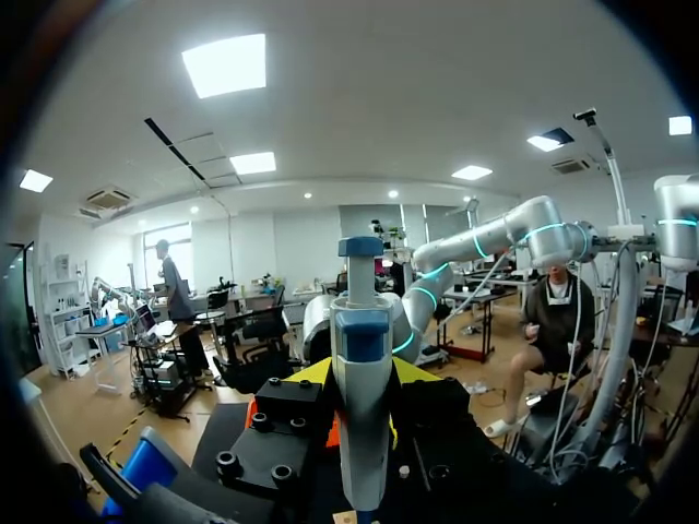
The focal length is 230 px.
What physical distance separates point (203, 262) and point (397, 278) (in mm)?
4383

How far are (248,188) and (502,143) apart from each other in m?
3.974

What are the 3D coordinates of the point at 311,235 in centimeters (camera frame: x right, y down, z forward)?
(-111.1, -86.8, 516.7)

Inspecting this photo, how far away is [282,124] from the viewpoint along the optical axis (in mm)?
1943

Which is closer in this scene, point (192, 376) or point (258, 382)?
point (258, 382)

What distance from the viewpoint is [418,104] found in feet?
5.838

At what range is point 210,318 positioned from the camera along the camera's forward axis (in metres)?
1.935

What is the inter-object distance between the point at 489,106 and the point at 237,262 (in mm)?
5248

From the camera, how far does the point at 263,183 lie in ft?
11.009

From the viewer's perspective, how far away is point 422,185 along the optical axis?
4.339m

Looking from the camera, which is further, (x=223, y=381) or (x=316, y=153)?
(x=316, y=153)

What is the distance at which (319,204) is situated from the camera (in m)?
5.102

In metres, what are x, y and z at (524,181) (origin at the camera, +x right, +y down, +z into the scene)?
(3.811, -2.129, 4.082)

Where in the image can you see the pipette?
(362,370)

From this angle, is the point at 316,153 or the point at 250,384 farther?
the point at 316,153

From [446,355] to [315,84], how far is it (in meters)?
2.914

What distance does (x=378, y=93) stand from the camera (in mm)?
1608

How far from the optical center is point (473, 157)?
10.063ft
